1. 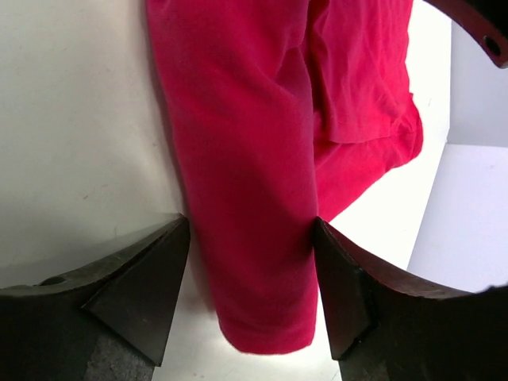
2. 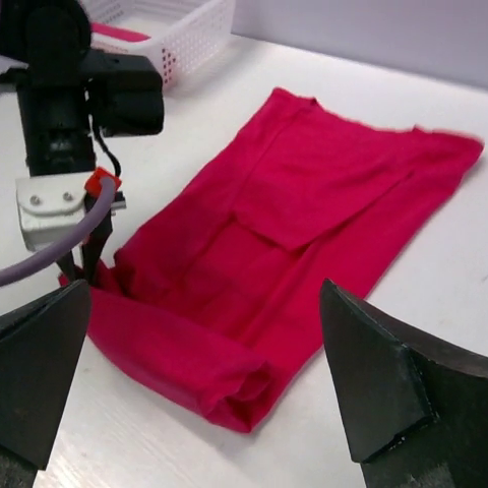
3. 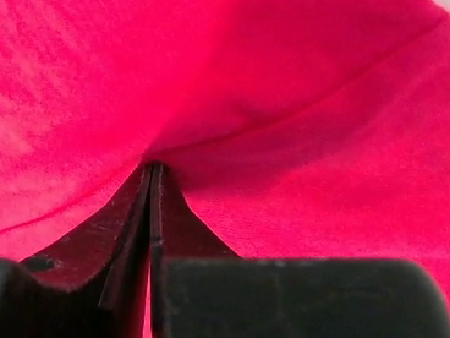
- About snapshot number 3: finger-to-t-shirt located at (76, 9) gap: 5.5 centimeters
